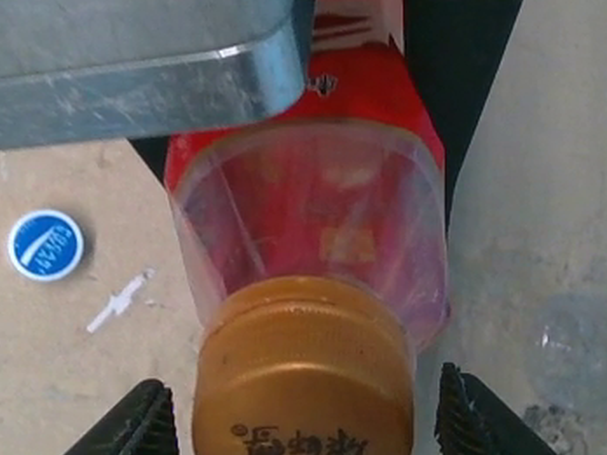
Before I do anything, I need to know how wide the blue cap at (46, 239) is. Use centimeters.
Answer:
approx. 2.9 centimeters
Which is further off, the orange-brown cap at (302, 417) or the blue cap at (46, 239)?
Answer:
the blue cap
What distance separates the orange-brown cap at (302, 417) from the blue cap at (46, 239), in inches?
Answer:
approx. 8.5 inches
